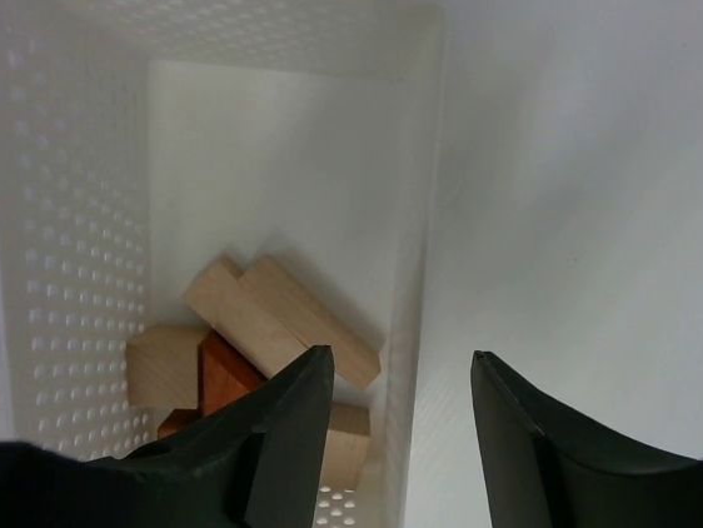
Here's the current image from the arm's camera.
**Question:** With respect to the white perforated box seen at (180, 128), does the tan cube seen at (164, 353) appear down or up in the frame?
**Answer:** down

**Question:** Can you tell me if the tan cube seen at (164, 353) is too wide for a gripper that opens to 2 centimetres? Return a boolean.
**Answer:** true

